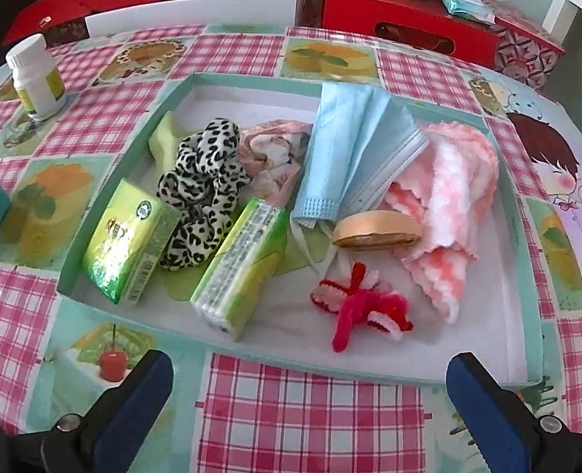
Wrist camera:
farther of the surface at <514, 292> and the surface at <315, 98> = The surface at <315, 98>
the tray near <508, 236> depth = 21 centimeters
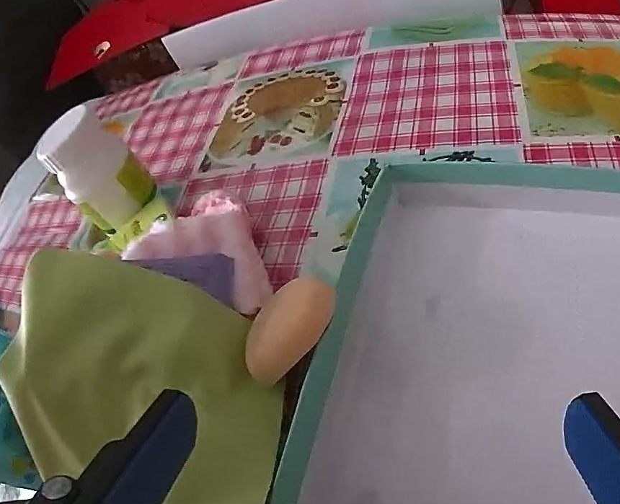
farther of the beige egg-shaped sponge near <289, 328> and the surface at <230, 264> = The surface at <230, 264>
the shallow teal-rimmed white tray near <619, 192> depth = 17 centimeters
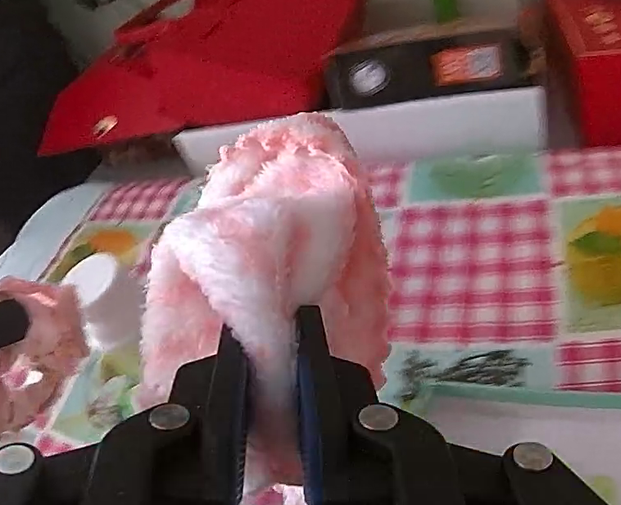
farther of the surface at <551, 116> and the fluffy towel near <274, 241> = The surface at <551, 116>
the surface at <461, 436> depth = 26 centimeters
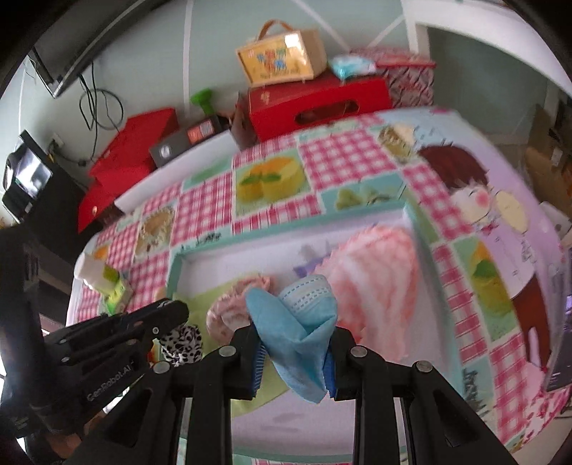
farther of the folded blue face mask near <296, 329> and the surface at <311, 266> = The surface at <311, 266>
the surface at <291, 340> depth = 8 centimeters
